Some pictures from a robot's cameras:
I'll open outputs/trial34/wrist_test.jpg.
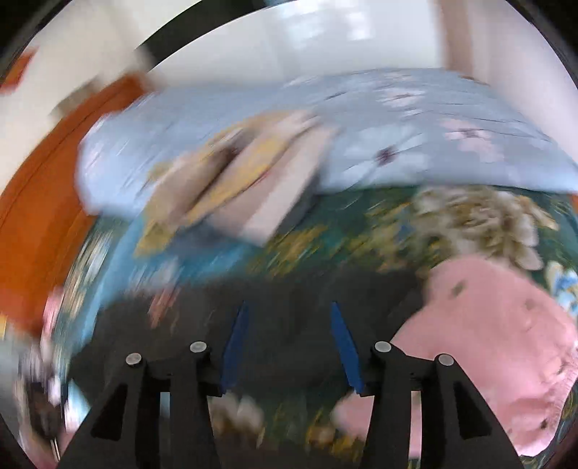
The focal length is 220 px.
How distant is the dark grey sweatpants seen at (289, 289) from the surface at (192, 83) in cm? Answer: 148.4 cm
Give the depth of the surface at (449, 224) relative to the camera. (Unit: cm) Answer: 28.8 cm
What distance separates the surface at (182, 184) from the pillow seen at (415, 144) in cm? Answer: 45.6 cm
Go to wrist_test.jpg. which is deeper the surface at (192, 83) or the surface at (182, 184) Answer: The surface at (192, 83)
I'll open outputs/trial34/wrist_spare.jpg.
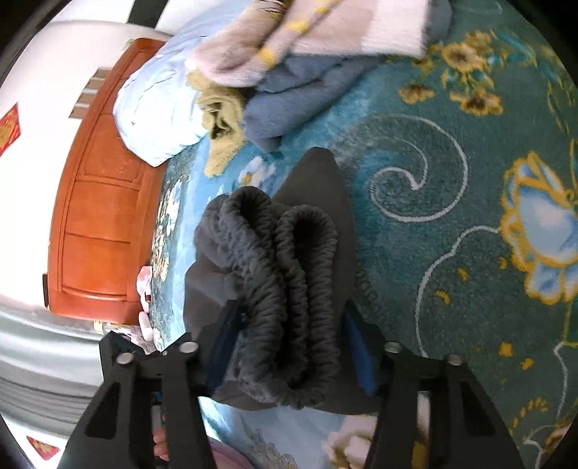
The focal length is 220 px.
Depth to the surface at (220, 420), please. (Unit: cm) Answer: 27.4 cm
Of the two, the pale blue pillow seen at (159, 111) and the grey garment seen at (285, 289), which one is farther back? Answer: The pale blue pillow
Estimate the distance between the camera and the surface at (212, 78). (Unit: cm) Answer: 16.9 cm
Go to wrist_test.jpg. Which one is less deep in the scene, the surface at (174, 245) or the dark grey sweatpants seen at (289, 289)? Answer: The dark grey sweatpants seen at (289, 289)
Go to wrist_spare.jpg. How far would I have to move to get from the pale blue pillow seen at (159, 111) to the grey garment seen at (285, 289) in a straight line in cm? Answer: 77.0 cm
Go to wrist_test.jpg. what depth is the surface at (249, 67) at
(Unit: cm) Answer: 98.4 cm
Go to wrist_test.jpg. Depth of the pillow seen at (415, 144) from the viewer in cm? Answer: 33.8 cm
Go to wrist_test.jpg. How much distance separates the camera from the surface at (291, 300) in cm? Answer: 30.9 cm
